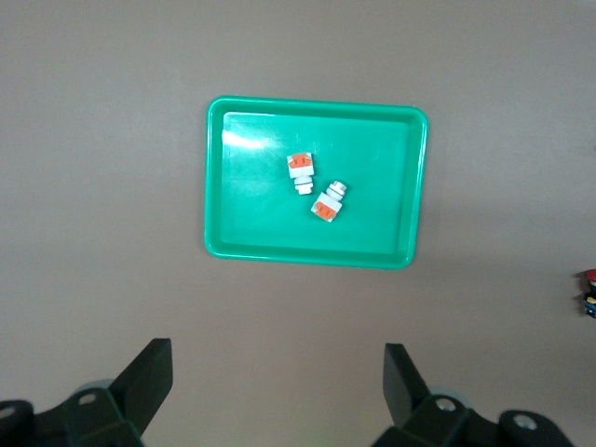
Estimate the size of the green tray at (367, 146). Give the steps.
Actual size ≈ 33.3 cm
Edges: (206, 176), (420, 188)
Apparent size = √((420 − 206)² + (188 − 176)²) = 214 px
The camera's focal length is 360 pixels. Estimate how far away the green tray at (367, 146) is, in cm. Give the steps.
Distance from the camera = focal length × actual size / apparent size = 360 × 33.3 / 214 = 56.0 cm
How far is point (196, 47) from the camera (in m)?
0.553
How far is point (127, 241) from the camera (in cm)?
60.5
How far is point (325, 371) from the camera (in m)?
0.639
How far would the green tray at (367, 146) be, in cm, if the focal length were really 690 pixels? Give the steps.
Distance from the camera = focal length × actual size / apparent size = 690 × 33.3 / 214 = 107.4 cm
